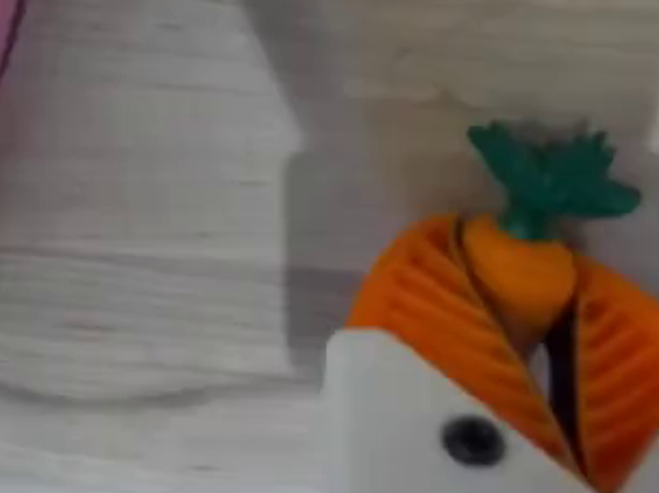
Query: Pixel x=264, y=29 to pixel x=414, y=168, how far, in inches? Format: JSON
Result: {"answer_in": 1.8}
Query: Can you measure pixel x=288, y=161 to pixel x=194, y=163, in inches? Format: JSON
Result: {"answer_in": 0.9}
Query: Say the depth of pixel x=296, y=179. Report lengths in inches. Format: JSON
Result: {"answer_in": 7.4}
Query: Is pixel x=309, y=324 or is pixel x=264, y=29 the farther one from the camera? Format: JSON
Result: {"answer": "pixel x=309, y=324"}
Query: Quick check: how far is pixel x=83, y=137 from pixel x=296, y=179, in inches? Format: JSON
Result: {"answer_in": 2.0}
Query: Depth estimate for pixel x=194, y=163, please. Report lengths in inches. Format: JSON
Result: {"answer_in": 7.4}
